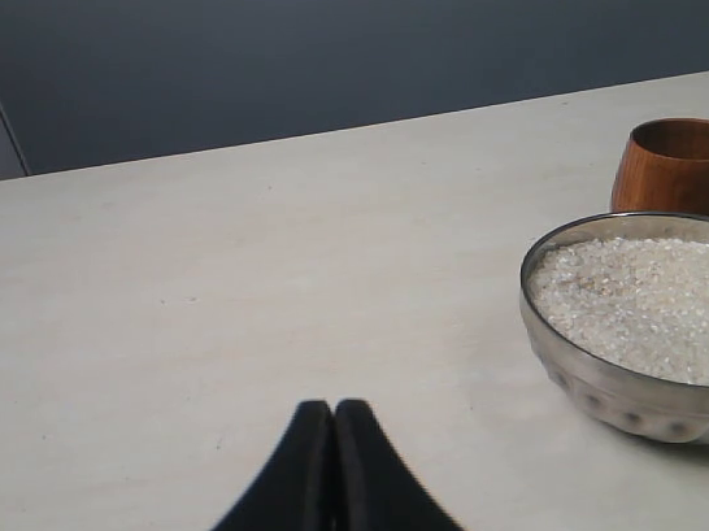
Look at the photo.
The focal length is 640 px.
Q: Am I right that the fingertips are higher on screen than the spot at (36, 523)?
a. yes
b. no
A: a
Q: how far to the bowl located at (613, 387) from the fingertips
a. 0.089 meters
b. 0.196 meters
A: b
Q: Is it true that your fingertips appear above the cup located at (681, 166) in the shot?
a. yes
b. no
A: b
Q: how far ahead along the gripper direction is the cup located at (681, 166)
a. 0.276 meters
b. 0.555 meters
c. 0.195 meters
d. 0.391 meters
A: a
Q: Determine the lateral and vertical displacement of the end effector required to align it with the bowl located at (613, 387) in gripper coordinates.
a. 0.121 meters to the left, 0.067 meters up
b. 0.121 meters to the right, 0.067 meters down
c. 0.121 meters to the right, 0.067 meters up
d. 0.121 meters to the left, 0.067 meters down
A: b
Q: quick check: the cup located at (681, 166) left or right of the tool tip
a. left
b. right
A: b
